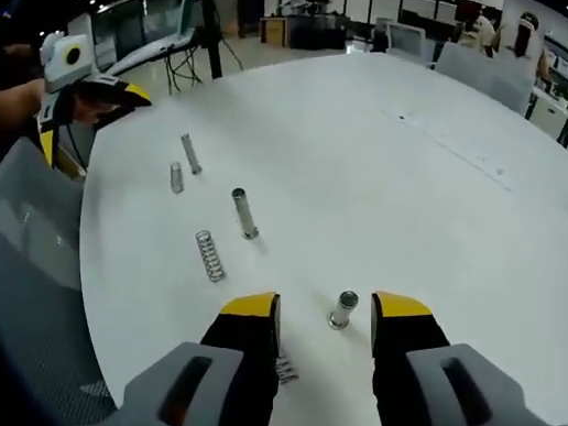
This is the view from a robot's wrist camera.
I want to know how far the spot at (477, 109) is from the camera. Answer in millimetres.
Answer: It's about 452mm away.
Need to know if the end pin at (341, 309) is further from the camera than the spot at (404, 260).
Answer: no
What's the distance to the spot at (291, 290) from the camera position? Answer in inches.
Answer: It's about 7.6in away.
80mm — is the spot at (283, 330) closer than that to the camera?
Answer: no
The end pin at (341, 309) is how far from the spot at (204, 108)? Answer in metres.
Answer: Best guess: 0.473m.
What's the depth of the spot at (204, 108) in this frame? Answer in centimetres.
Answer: It's about 45.1cm away.
